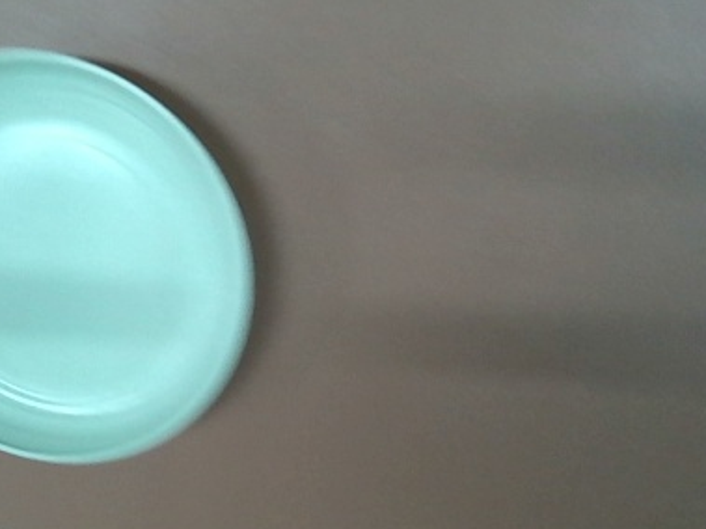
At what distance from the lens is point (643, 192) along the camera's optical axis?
0.35 meters

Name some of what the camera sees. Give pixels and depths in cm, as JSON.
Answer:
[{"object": "green plate", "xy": [45, 250], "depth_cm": 34.3}]

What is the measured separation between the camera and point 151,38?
32.4 cm

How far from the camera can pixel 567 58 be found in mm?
330

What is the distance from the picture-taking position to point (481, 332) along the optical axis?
1.189ft

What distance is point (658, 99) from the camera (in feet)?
1.10

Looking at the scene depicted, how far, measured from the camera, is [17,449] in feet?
1.14

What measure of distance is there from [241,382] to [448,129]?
161 millimetres

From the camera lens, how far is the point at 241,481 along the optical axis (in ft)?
1.26

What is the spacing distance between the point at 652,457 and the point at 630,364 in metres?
0.05

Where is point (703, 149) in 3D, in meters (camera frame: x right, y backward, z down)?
(0.155, -0.342, -0.050)

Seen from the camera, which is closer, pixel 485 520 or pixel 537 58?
pixel 537 58

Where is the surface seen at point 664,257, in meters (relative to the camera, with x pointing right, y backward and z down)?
(0.144, -0.354, -0.002)

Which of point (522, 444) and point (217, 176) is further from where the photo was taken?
point (522, 444)

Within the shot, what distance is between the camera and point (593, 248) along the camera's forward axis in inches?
13.88

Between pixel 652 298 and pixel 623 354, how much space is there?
3.1cm

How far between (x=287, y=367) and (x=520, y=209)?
0.14m

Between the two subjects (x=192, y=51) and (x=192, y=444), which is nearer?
(x=192, y=51)
